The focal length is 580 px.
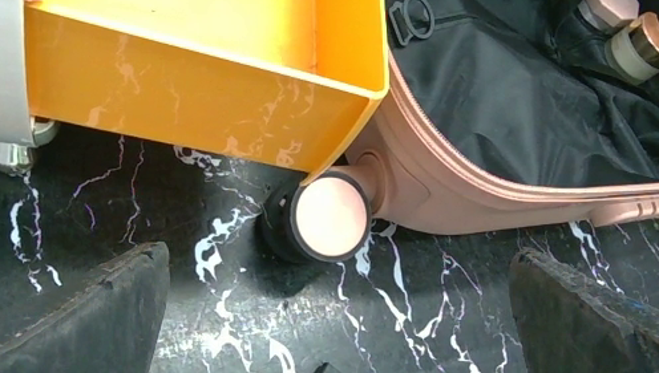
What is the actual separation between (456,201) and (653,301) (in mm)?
286

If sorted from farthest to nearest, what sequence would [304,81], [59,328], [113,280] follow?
[304,81], [113,280], [59,328]

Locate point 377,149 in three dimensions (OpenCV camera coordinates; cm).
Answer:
(2.9, -2.2, 34.4)

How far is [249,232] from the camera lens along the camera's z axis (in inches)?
14.53

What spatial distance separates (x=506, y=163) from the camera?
17.64 inches

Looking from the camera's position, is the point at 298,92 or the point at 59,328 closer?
the point at 59,328

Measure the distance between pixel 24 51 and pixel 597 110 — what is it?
50.0 cm

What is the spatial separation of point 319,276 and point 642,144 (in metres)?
0.38

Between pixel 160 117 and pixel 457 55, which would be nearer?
pixel 160 117

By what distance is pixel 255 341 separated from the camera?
0.34 metres

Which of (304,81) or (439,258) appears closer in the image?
(304,81)

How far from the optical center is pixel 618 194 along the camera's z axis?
14.34 inches

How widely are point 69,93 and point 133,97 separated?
2.4 centimetres

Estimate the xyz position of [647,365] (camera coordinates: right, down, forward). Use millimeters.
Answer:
(46, 26, 81)

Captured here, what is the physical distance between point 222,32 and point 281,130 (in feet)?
0.28

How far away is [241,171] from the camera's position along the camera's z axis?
1.264 feet

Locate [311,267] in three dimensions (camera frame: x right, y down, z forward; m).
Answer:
(-0.011, 0.053, 0.376)

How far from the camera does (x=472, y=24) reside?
50.7 cm

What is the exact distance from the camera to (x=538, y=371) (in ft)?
0.42

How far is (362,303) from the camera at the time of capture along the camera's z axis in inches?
14.94

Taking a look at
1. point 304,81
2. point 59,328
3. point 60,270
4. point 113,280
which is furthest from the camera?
point 60,270

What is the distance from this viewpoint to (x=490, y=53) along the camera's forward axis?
0.50 meters

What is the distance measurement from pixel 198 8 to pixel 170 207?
0.12 m
